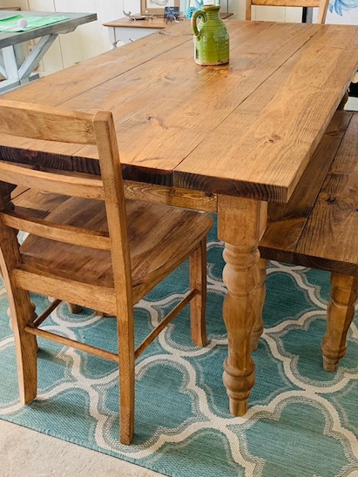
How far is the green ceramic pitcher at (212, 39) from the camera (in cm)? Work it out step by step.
Endpoints: (208, 5), (213, 66)
Real size ≈ 20.5 cm
Apparent size = √((213 − 208)² + (66 − 5)²) = 61 px
Focal length ≈ 530 px
Distance = focal length × real size / apparent size = 530 × 20.5 / 61 = 178.1 cm
